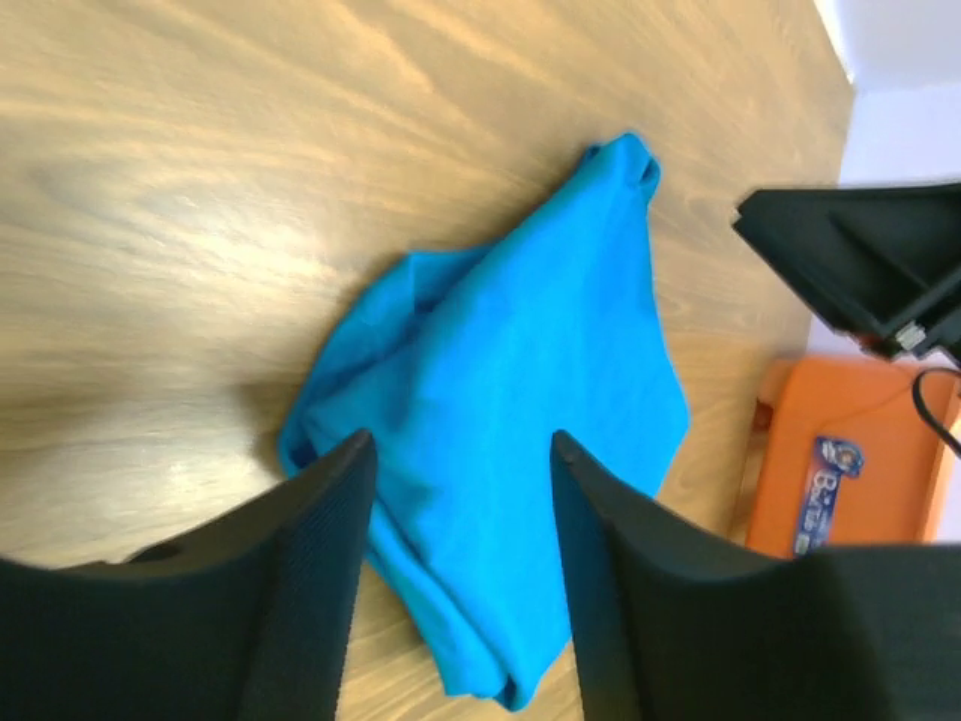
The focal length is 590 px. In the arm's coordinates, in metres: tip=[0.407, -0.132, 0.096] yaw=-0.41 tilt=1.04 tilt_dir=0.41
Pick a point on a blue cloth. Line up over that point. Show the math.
Blue cloth: at (475, 352)
Spot straight below the gripper: (321, 403)
Offset right in the image ≈ 0.047 m
Offset up in the image ≈ 0.013 m
Image right, in the arm's axes = (cos(yaw), sin(yaw)) = (cos(-0.41), sin(-0.41)) = (0.917, -0.399)
Image up, in the arm's axes = (-sin(yaw), cos(yaw)) = (0.399, 0.917)
Move = offset right × image right + offset up × image up = 0.047 × (0.917, -0.399) + 0.013 × (0.399, 0.917) = (0.048, -0.007) m
Target = tip + move = (0.407, -0.132) + (0.048, -0.007) = (0.455, -0.139) m
Distance to move = √(0.048² + (-0.007)²) = 0.049 m
Lined up before moving (within 0.02 m)? 0.049 ≥ 0.02, so no
